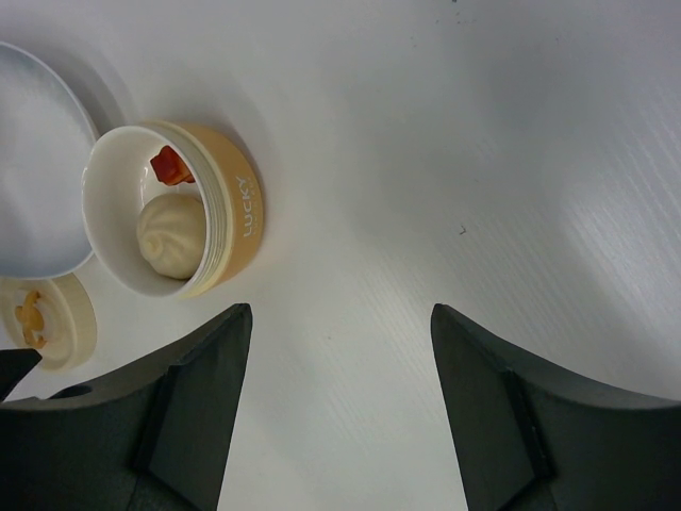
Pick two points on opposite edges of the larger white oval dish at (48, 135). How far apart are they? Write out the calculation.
Physical span ≈ 16.6 cm
Edges: (48, 67), (48, 277)
Apparent span = 277 - 67 = 210 px
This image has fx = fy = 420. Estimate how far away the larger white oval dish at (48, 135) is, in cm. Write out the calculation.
Depth = focal length × physical span / apparent span = 420 × 16.6 / 210 = 33.2 cm
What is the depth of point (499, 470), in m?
0.088
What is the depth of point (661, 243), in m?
0.202
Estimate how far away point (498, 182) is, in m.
0.225
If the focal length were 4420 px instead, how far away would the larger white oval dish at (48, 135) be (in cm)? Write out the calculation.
Depth = focal length × physical span / apparent span = 4420 × 16.6 / 210 = 349.4 cm
